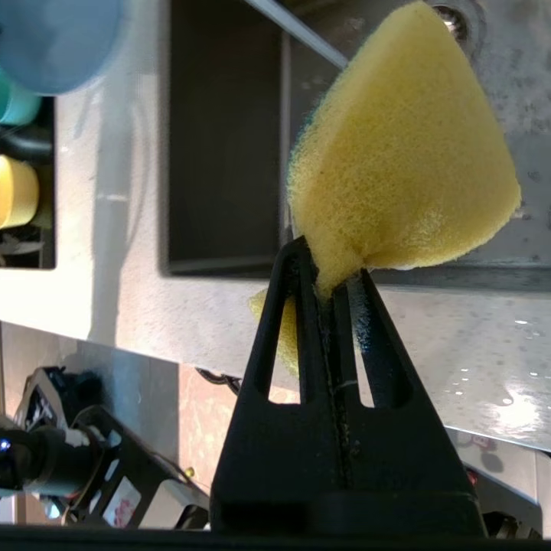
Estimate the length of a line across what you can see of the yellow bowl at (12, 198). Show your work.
Real span ~ 11.6 cm
Edge pixels: (12, 159), (12, 226)
Span in the image = 226 - 159 = 67 px
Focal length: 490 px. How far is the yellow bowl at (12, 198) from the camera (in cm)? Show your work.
Distance from the camera = focal length * real span / span in the image = 490 * 11.6 / 67 = 84.8 cm
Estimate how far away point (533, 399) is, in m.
0.314
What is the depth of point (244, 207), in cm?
68.2
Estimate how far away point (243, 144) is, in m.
0.674
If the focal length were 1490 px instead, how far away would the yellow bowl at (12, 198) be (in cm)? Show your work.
Distance from the camera = focal length * real span / span in the image = 1490 * 11.6 / 67 = 258.0 cm
